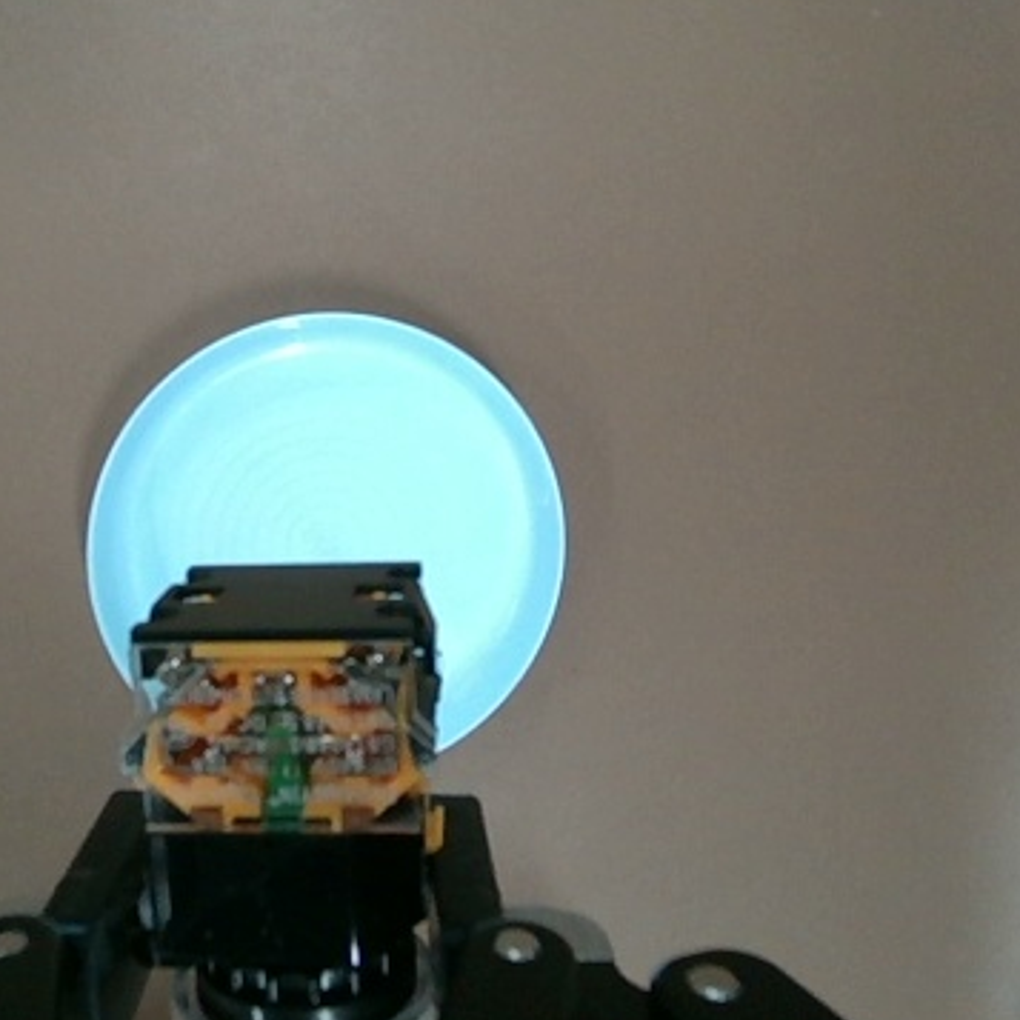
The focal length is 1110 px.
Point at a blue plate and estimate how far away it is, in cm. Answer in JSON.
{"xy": [315, 435], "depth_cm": 43.4}
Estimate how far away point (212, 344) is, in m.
0.428
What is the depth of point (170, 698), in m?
0.133
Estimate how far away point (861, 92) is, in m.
0.448
